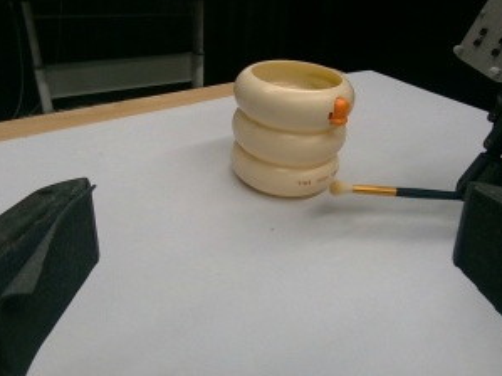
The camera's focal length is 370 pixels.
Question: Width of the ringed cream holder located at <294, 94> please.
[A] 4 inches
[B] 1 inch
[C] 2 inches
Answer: A

